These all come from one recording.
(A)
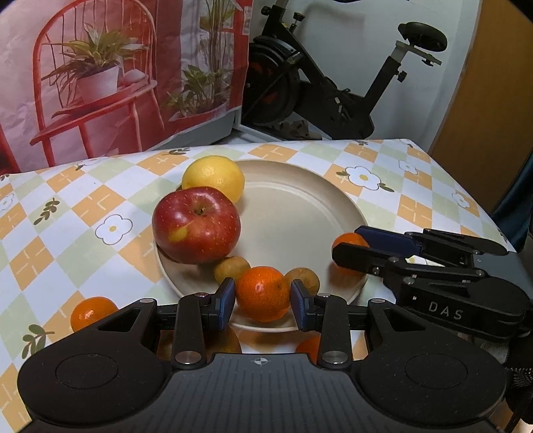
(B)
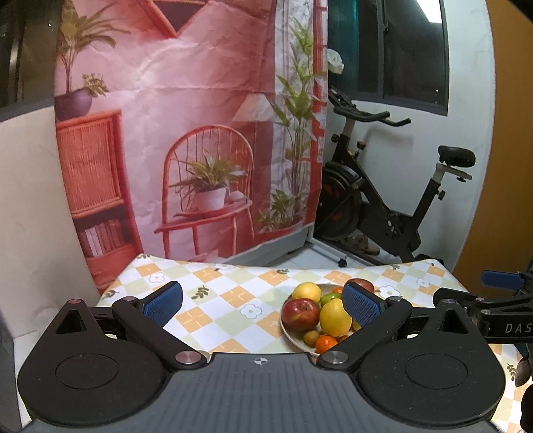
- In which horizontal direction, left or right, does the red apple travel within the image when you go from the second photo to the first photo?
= left
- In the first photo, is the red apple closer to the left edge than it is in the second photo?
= yes
